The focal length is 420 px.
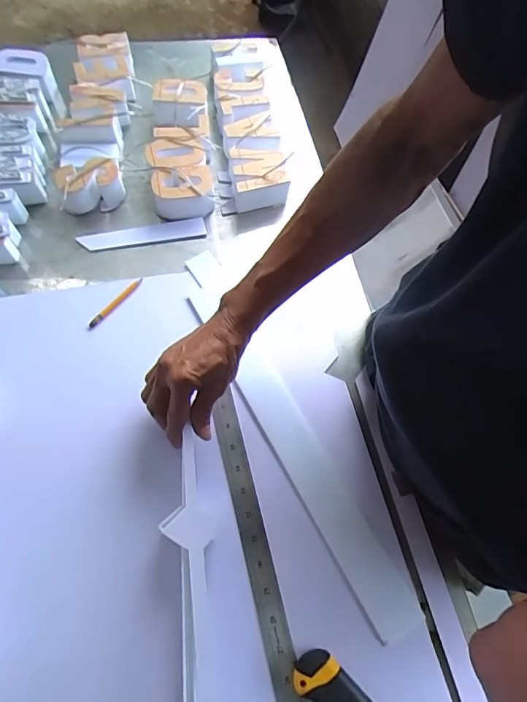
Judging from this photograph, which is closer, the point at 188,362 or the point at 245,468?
the point at 188,362

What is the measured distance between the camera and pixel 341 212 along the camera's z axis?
1.242ft

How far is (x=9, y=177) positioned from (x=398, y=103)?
0.51 m

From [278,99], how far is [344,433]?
536 mm

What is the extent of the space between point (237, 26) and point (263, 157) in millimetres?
2156

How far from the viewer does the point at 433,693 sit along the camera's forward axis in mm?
414

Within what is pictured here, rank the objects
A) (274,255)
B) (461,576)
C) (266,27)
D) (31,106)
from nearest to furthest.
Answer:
(274,255) < (461,576) < (31,106) < (266,27)

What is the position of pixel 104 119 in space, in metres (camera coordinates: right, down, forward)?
(-0.235, -0.341, 0.616)

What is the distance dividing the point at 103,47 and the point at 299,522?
78.4 centimetres

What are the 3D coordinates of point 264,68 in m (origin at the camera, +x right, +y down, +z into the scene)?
(0.002, -0.470, 0.696)

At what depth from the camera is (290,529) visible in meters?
0.46

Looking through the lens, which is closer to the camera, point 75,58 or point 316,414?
point 316,414

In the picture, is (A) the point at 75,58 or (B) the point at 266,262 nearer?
(B) the point at 266,262

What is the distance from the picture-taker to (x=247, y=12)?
2.20 metres

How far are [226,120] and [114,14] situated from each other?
209.3 centimetres

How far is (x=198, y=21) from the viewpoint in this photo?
211.4 cm

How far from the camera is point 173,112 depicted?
2.161 feet

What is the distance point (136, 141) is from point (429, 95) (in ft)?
1.73

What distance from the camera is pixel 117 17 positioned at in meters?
2.12

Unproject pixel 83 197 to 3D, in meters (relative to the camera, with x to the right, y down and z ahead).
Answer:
(-0.251, -0.214, 0.582)

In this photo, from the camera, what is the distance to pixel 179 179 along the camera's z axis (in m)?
0.58

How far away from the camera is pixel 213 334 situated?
422 millimetres

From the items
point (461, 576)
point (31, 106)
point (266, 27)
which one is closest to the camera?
point (461, 576)
